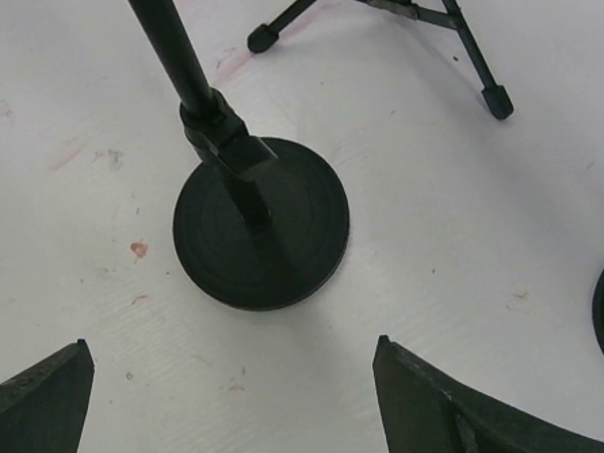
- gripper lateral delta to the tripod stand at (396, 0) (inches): 4 to the right
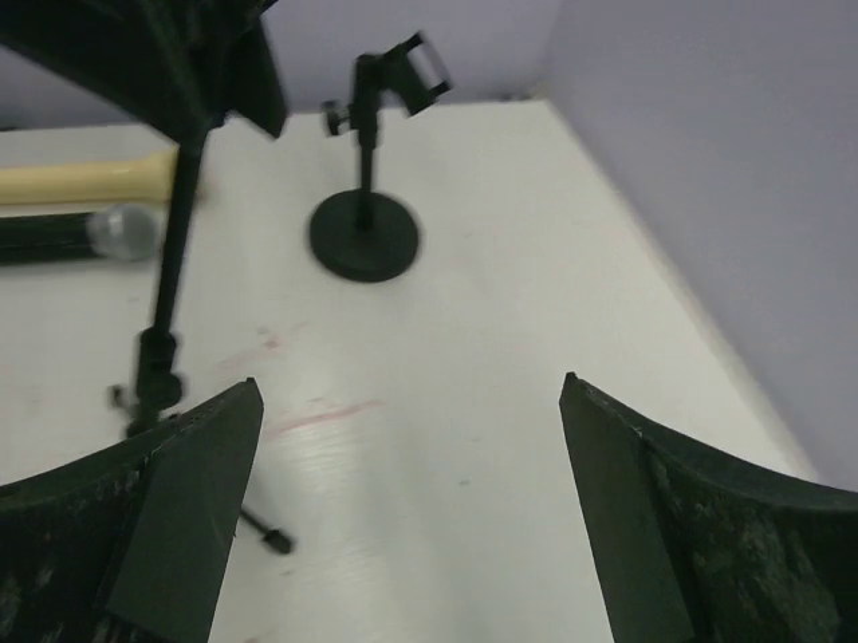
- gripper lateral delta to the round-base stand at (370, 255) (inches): 2 to the left
